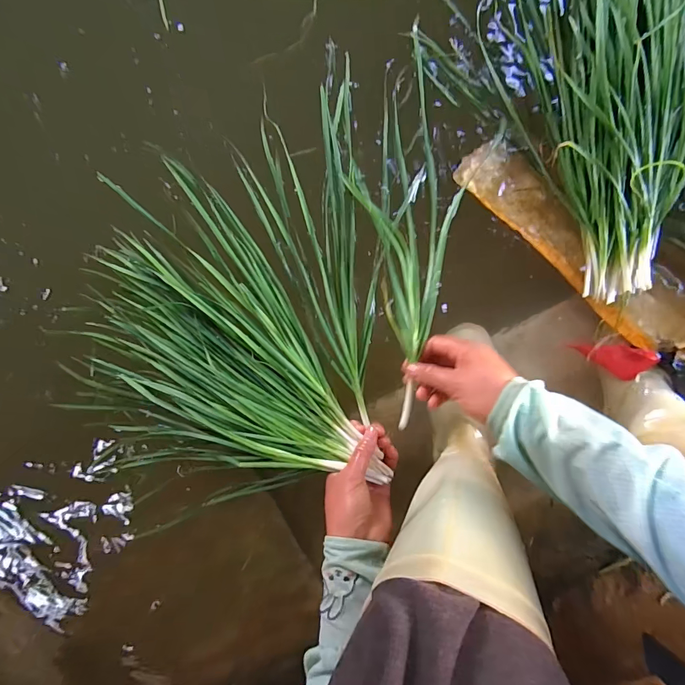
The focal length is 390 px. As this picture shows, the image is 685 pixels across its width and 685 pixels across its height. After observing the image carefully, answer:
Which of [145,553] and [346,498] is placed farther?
[145,553]

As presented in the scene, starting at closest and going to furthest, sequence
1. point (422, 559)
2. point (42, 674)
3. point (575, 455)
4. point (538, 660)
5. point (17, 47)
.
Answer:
point (538, 660) → point (422, 559) → point (575, 455) → point (17, 47) → point (42, 674)

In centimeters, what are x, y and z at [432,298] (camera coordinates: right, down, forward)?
(9.5, -4.7, 40.9)

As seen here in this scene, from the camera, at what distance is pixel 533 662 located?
206 mm

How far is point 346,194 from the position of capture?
0.433 m

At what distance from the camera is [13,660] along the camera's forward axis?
65.1cm

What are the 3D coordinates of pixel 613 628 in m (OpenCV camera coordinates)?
(0.300, 0.317, 0.431)

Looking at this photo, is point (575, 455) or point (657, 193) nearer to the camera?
point (575, 455)

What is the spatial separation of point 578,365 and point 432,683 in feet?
1.334

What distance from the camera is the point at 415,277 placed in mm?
410

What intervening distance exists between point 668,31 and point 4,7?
729mm

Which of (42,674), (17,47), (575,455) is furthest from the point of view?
(42,674)

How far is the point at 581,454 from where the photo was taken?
0.289 m

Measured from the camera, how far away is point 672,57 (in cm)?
37.3

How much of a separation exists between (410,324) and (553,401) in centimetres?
14.9

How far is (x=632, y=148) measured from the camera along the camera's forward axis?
371 mm

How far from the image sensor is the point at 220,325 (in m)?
0.465

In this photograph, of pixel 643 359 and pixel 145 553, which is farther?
pixel 145 553

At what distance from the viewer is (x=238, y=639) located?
0.592 m

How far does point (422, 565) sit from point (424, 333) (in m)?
0.219

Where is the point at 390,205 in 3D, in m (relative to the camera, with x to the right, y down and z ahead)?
(0.054, -0.154, 0.438)

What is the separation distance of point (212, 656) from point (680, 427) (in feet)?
2.311

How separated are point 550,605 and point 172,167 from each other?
677 millimetres
